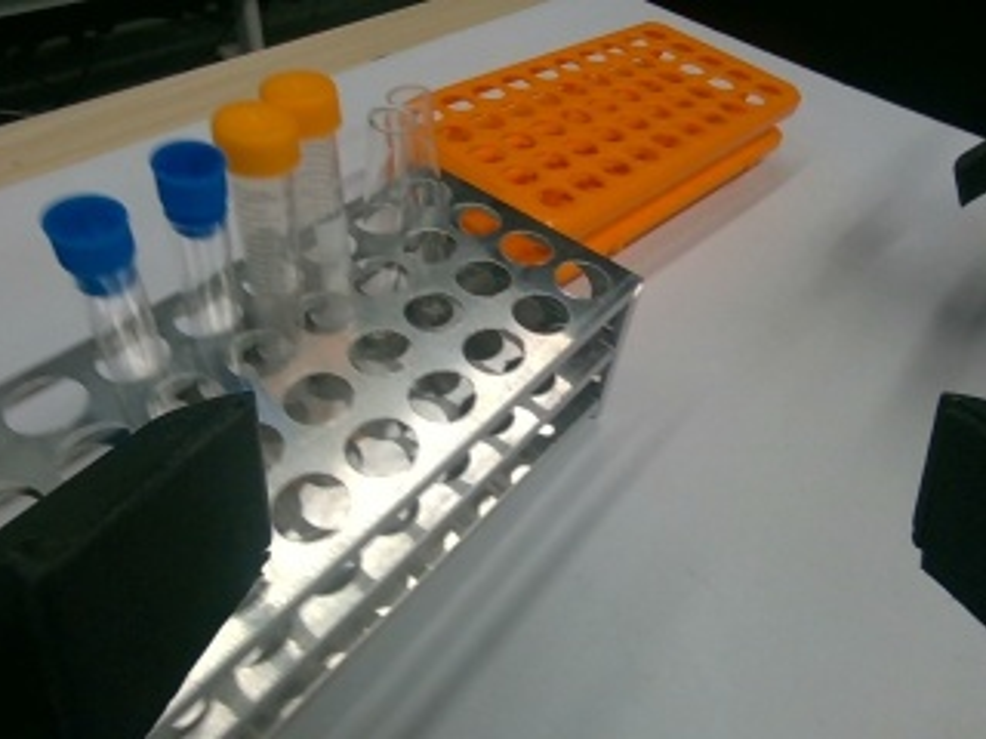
(1) Is the orange cap at x=254, y=130 over 4 centimeters across? (yes/no)
Solution: no
(2) Which direction, right or left, gets the orange cap at x=254, y=130 over to the orange rack at x=599, y=130?
Solution: right
(3) If the robot picked up the orange rack at x=599, y=130 and set it down at the orange cap at x=254, y=130, would the object move farther from the camera or closer to the camera?
Solution: closer
